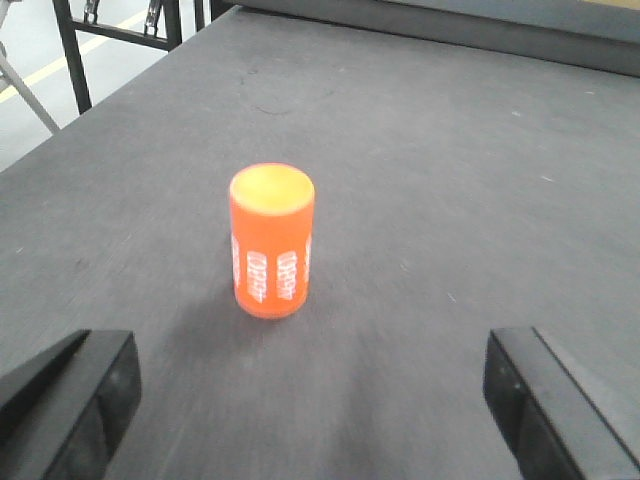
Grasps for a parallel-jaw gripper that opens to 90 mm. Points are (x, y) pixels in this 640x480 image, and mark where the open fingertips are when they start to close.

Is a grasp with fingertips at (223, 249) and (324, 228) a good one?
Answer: Yes

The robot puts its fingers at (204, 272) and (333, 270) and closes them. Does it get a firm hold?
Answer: No

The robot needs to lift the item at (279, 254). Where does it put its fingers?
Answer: [[212, 228], [329, 231]]

